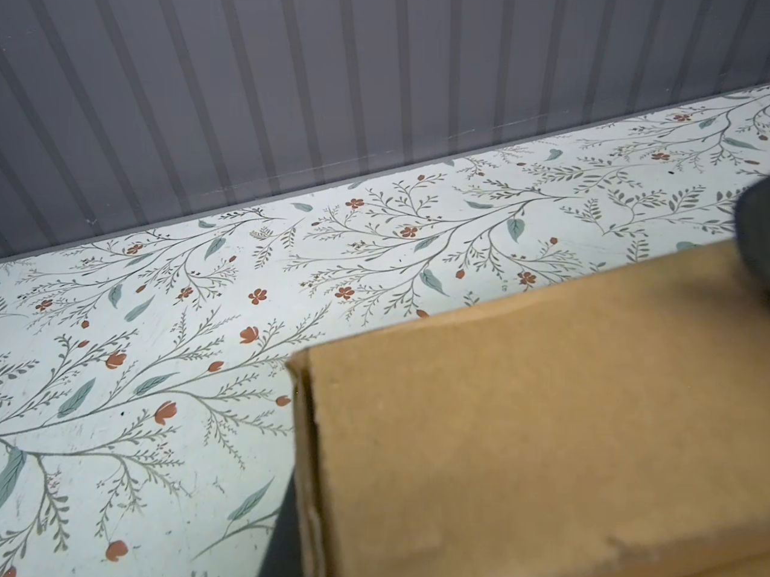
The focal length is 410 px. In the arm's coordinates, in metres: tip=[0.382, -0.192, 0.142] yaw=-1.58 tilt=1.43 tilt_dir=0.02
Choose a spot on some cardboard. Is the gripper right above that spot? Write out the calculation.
Cardboard: pixel (613, 438)
Spot straight below the gripper: (323, 482)
Gap right in the image ≈ 0.051 m
Gap up in the image ≈ -0.013 m, after correcting for the viewing angle (in raw pixels, the point is above the landing spot)
Image right, in the arm's axes = (cos(yaw), sin(yaw)) = (cos(-1.58), sin(-1.58)) = (-0.009, -1.000)
Image up, in the arm's axes = (-sin(yaw), cos(yaw)) = (1.000, -0.009)
Move = gap right · image right + gap up · image up = 0.051 · (-0.009, -1.000) + (-0.013) · (1.000, -0.009) = (-0.013, -0.051) m
Target = tip + move = (0.382, -0.192) + (-0.013, -0.051) = (0.369, -0.243) m
Length of the move = √((-0.013)² + (-0.051)²) = 0.053 m
Lined up (within 0.02 m)? 0.053 ≥ 0.02, so no
